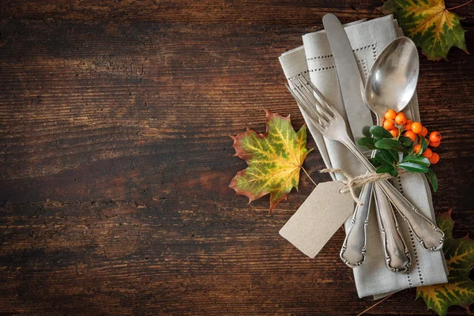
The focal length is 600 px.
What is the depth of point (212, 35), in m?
0.602
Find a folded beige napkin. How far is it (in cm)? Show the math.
Position in the image: (341, 157)
Opposite edges: (322, 31), (405, 287)
Span in pixels = sqrt((405 - 322)^2 + (287 - 31)^2) = 269 px
Actual span ≈ 25.2 cm
Depth = focal length * actual span / span in pixels = 600 * 25.2 / 269 = 56.2 cm
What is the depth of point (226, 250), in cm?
59.5
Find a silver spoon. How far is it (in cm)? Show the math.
Position in the image: (381, 99)
Opposite edges: (361, 263), (397, 39)
Span in pixels = sqrt((397 - 361)^2 + (263 - 39)^2) = 227 px
Actual span ≈ 20.9 cm
Depth = focal length * actual span / span in pixels = 600 * 20.9 / 227 = 55.2 cm
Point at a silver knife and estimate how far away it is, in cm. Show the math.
Position in the image: (353, 118)
Opposite edges: (332, 14), (389, 268)
Span in pixels = sqrt((389 - 332)^2 + (268 - 14)^2) = 260 px
Actual span ≈ 23.9 cm
Depth = focal length * actual span / span in pixels = 600 * 23.9 / 260 = 55.2 cm
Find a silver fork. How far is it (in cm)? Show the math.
Position in the image: (341, 134)
Opposite edges: (295, 77), (439, 248)
Span in pixels = sqrt((439 - 295)^2 + (248 - 77)^2) = 224 px
Actual span ≈ 20.5 cm
Depth = focal length * actual span / span in pixels = 600 * 20.5 / 224 = 54.9 cm
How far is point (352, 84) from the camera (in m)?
0.560
